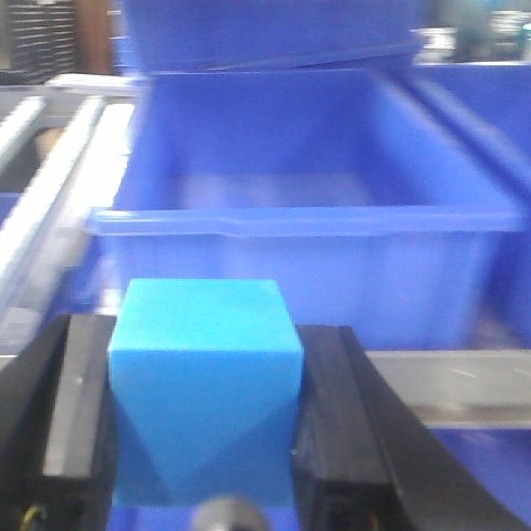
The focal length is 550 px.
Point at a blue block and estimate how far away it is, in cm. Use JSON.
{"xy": [206, 353], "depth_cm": 9.5}
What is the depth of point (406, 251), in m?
0.465
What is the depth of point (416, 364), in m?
0.483
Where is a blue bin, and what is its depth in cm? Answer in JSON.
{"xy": [314, 181], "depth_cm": 85.0}
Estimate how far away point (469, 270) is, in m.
0.477
